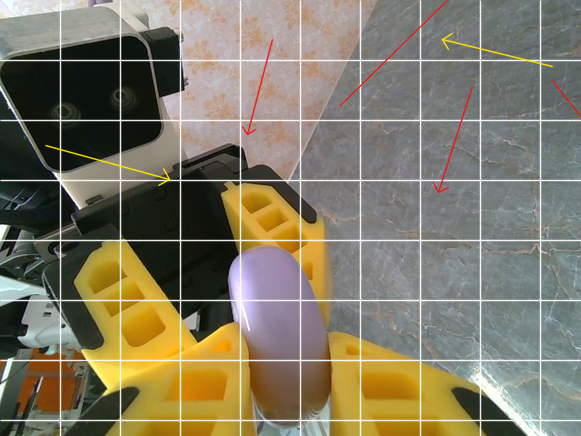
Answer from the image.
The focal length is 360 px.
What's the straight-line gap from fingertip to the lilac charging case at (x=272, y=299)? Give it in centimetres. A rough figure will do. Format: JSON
{"value_cm": 2}
